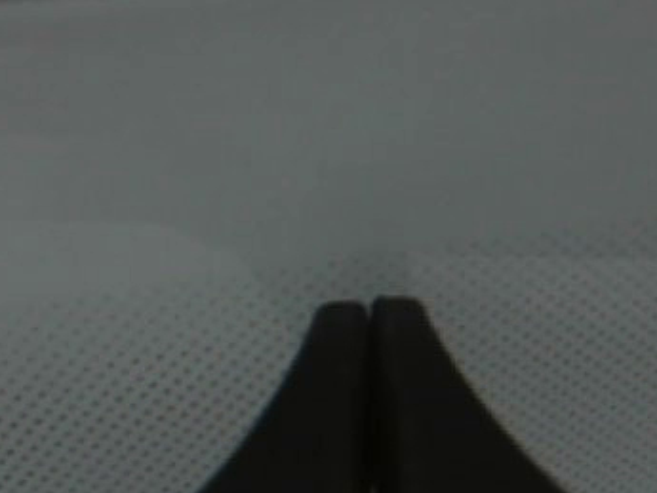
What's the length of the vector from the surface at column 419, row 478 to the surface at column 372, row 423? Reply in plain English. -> They're about 0.02 m apart.
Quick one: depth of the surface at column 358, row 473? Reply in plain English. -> The depth is 0.09 m.
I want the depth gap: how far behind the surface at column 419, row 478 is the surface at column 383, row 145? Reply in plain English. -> The gap is 0.03 m.
